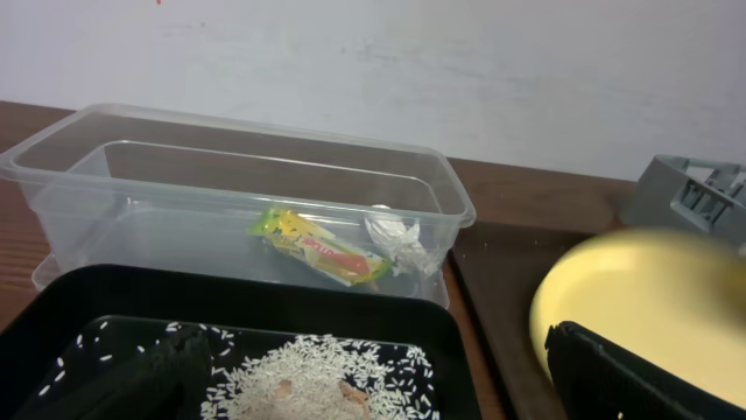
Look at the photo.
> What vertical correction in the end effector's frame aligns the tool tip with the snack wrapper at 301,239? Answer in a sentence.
Move the gripper 6.5 cm down.
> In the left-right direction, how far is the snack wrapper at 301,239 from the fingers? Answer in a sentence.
It's 5.3 cm left.
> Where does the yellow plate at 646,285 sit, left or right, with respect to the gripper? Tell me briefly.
Right, that's it.
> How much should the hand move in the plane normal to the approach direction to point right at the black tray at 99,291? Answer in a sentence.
It's 18.9 cm left and 9.0 cm down.
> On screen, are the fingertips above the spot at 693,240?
No.
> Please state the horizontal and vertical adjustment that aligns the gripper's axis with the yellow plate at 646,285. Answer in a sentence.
Shift 24.6 cm right and 13.9 cm down.
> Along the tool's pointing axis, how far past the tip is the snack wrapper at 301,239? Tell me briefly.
Approx. 16.3 cm.
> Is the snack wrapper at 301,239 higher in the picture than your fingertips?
Yes.
